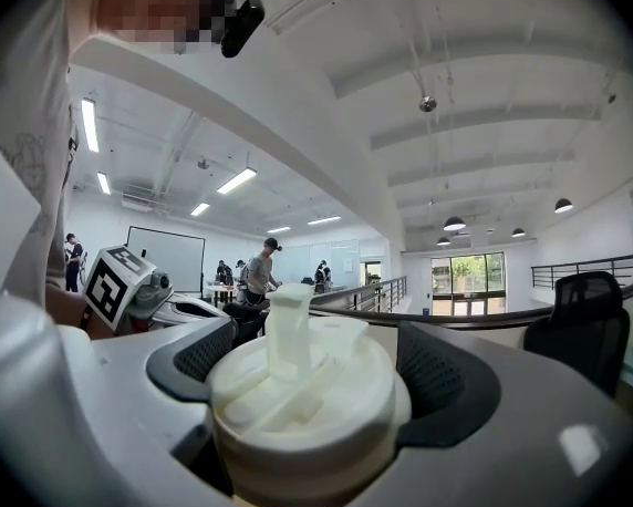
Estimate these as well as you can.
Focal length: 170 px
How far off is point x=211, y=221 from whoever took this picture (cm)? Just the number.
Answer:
559.0
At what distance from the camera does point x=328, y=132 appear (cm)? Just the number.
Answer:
168.6
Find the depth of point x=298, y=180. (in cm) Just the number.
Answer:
433.4
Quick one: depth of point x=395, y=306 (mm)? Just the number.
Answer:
5041
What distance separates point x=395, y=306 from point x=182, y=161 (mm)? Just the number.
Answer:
7007
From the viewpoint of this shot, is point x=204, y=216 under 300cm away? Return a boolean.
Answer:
false
